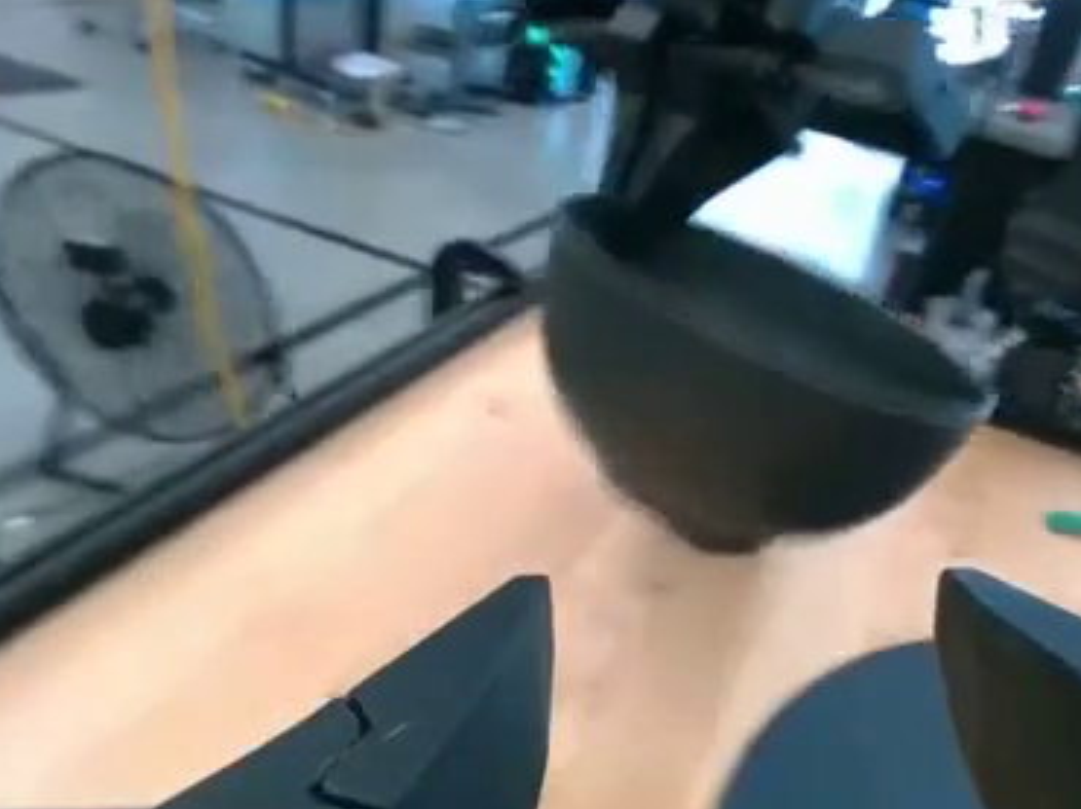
Query: How wide should I open the fingers to get around the bowl?
Result: 5 in
